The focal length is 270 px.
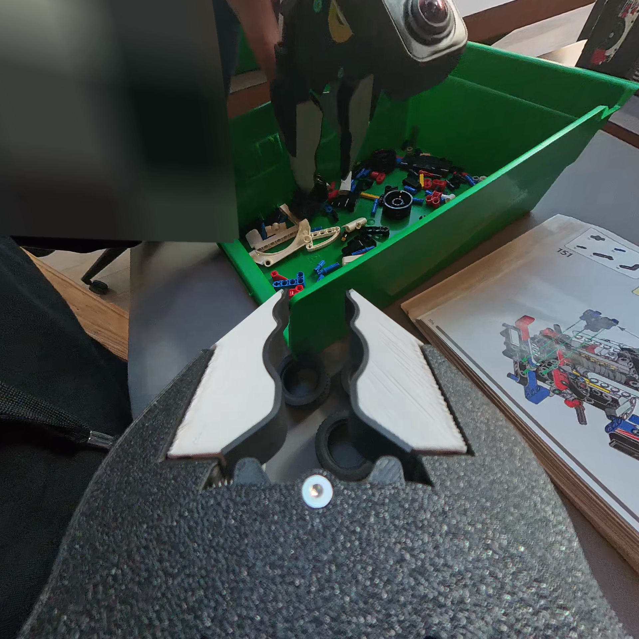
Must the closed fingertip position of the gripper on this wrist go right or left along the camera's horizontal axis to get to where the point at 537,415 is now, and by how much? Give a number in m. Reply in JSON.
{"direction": "right", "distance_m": 0.132}

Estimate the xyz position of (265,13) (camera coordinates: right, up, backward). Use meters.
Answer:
(-0.035, 0.198, -0.173)

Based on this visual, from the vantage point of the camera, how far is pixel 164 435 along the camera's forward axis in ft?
0.215

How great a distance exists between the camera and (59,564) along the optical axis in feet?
0.149

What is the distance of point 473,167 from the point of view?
0.300 m

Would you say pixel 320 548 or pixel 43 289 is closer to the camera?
pixel 320 548

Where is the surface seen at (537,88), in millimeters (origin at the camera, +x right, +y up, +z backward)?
(181, 192, -223)

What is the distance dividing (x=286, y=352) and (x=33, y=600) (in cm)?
19.2

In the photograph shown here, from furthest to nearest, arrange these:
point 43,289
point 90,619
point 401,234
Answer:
1. point 43,289
2. point 401,234
3. point 90,619

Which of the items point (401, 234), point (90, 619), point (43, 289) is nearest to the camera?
point (90, 619)

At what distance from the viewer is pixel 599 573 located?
14.5 centimetres

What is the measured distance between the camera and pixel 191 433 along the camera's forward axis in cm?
6.6

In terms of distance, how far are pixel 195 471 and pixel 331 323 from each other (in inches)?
5.54

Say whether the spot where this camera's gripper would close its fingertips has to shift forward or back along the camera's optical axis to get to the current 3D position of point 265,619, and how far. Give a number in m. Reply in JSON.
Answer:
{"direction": "back", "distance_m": 0.115}

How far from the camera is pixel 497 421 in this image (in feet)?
0.229

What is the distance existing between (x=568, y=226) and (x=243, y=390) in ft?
1.067

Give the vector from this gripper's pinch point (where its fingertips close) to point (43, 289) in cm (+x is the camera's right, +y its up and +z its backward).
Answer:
(-23.3, 1.1, -7.3)

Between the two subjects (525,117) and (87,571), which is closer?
(87,571)

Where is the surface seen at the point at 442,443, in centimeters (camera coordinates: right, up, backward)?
(3.0, -3.0, -6.4)

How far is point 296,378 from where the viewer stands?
0.734 feet

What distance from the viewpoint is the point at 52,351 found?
0.204 meters

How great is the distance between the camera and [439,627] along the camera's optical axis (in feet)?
0.122

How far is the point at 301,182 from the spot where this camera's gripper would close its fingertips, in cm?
16.9

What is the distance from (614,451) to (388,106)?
36.9 cm

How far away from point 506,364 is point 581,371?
0.042 meters

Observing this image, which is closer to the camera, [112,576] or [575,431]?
[112,576]

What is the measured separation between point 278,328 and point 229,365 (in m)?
0.025
